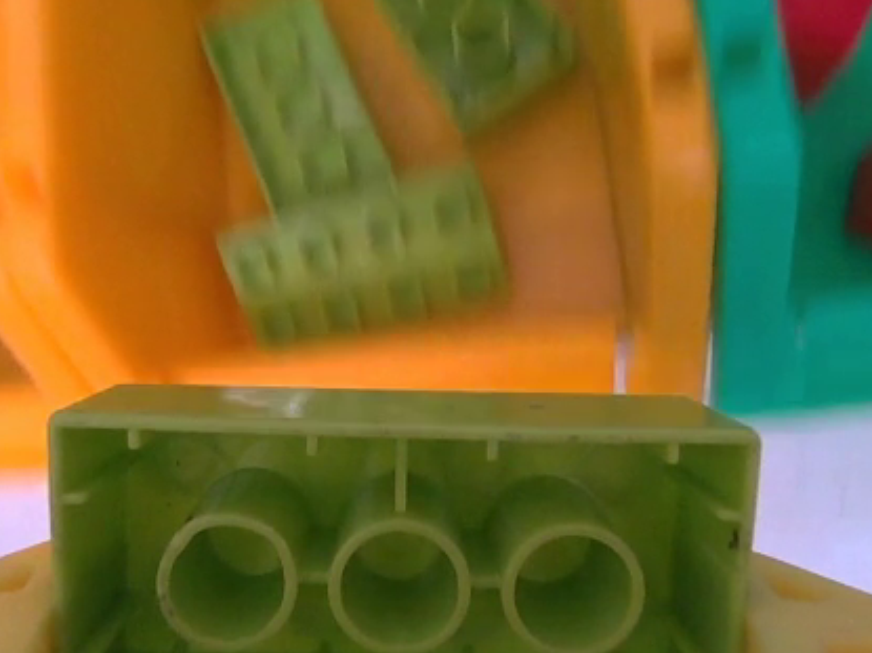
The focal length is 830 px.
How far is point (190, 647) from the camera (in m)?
0.081
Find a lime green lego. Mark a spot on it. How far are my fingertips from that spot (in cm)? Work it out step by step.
Where the fingertips would meet: at (398, 595), depth ≈ 9.4 cm
Lime green lego: at (429, 578), depth ≈ 7.9 cm
Ahead = object depth - fingertip depth = 7.9 - 9.4 = -1.5 cm
Right of the fingertips ≈ 0.3 cm
Down from the fingertips ≈ -0.7 cm
Straight-line distance = √(ahead² + right² + down²) = √((-1.5)² + 0.3² + (-0.7)²) = 1.7 cm
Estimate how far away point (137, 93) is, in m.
0.181
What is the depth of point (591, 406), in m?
0.079
